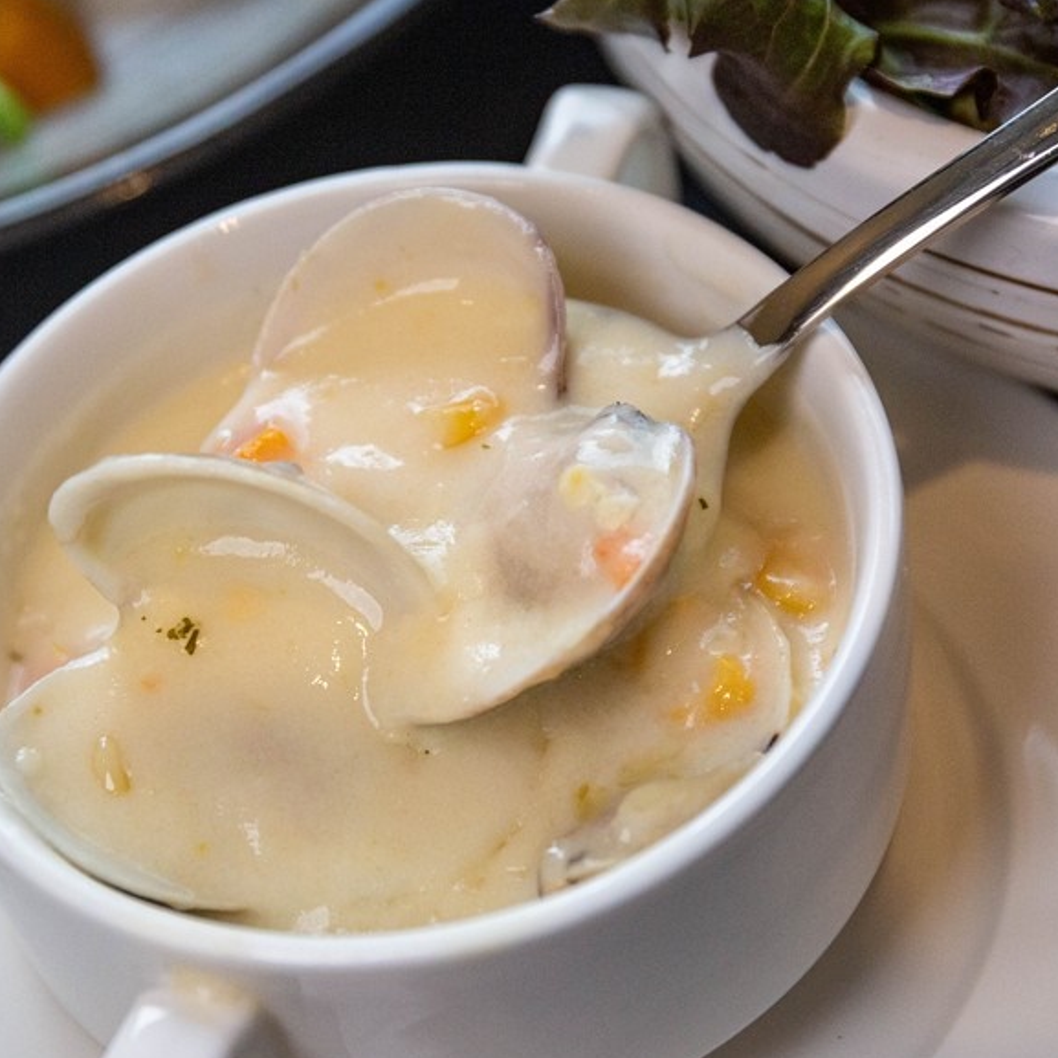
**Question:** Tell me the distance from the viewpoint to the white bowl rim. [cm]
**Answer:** 24

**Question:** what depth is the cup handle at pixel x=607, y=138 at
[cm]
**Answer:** 32

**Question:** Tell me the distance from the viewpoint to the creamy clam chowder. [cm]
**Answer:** 27

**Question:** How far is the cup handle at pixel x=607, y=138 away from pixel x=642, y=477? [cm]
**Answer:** 7

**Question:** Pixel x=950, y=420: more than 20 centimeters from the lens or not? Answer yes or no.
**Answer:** Yes

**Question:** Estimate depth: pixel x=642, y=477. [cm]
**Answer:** 27

